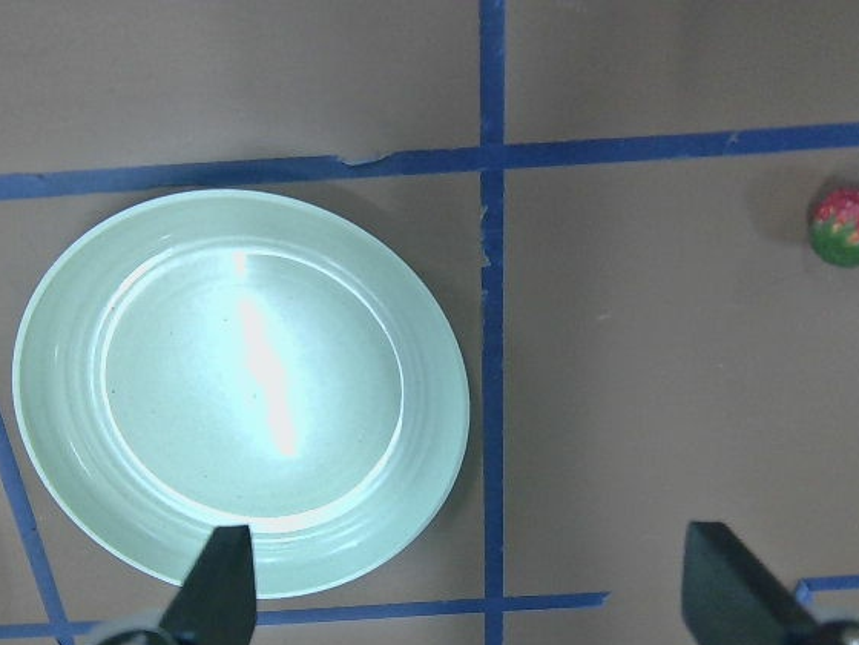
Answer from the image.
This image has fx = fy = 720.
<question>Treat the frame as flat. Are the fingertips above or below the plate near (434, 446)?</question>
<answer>below</answer>
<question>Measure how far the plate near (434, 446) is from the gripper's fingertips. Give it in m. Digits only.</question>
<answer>0.172</answer>
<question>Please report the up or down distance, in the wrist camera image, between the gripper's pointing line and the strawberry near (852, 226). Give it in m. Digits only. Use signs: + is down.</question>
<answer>-0.067</answer>
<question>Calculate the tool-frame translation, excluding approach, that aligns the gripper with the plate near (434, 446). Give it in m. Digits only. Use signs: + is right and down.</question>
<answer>-0.006, 0.033</answer>
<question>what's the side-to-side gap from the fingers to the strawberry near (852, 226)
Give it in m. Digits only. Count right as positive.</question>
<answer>0.159</answer>
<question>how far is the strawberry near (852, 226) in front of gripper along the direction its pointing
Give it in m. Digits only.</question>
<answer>0.146</answer>
